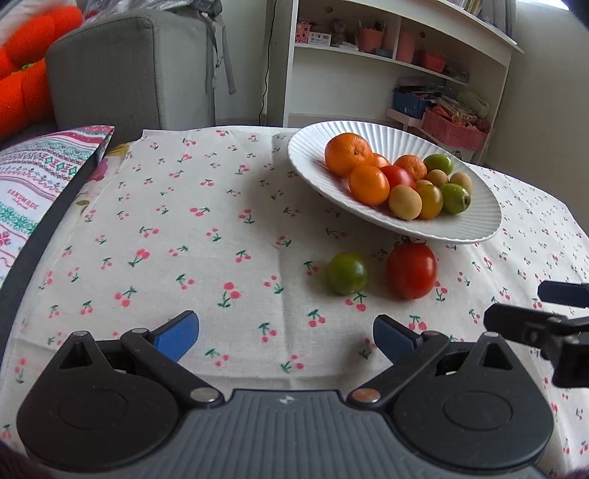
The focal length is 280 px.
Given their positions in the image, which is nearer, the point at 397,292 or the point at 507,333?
the point at 507,333

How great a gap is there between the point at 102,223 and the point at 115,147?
7.00 inches

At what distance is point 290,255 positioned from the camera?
19.3 centimetres

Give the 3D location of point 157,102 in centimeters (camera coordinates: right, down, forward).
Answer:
(-17.1, -19.8, 29.4)

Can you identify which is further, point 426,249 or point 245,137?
point 245,137

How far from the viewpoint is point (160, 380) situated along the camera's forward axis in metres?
0.065

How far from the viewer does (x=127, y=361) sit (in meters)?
0.083

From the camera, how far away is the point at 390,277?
0.563 feet

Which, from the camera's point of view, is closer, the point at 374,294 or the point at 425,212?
the point at 374,294

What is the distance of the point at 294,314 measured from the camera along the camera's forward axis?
16.0 cm

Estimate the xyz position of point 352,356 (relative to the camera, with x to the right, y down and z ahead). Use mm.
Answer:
(36, 57, 142)

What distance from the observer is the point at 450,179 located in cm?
22.5

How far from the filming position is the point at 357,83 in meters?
1.098

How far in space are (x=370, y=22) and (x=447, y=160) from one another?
1.079 m

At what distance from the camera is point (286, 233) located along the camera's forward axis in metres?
0.209

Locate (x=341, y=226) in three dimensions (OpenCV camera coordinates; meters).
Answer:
(0.045, -0.021, 0.220)

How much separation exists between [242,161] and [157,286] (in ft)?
0.574

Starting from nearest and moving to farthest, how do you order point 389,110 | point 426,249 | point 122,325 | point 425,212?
point 122,325, point 426,249, point 425,212, point 389,110

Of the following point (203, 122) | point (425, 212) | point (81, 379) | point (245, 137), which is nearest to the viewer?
point (81, 379)

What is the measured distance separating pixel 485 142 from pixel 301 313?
1.313 metres

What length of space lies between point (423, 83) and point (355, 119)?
42.9 cm

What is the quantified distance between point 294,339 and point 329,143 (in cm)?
16.1

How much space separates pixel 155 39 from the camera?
0.764ft
